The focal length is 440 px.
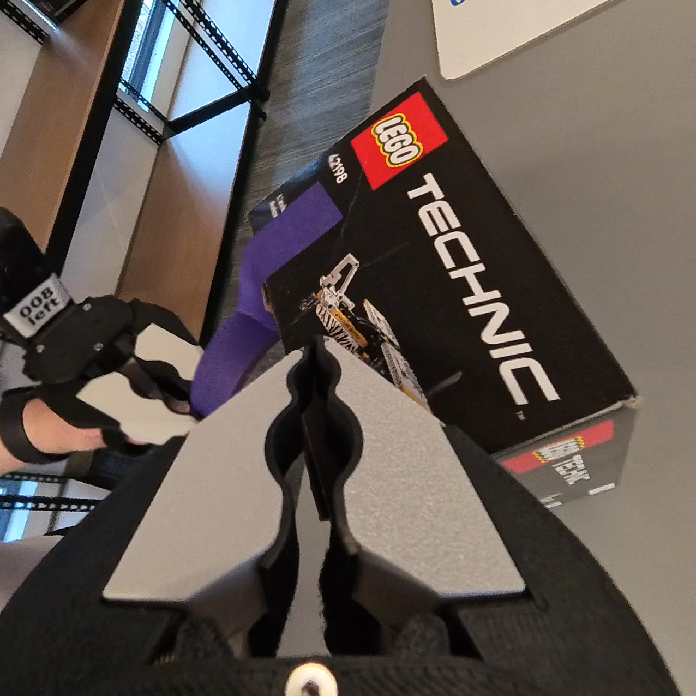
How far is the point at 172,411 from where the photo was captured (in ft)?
0.776

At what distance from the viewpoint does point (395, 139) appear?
17.2 cm

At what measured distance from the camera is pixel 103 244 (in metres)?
1.973

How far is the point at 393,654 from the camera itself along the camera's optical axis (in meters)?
0.055

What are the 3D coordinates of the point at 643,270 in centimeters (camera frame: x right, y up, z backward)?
(22.6, 5.6, -36.6)

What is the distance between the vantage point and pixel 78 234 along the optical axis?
1883mm

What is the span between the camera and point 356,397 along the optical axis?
0.348 ft

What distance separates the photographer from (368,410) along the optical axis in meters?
0.102

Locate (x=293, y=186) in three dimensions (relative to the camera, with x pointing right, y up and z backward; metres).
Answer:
(-0.025, 0.067, -0.193)

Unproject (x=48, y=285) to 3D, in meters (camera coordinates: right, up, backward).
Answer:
(-0.189, 0.038, -0.267)

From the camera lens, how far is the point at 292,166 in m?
1.833

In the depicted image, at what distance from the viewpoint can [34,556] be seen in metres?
0.346
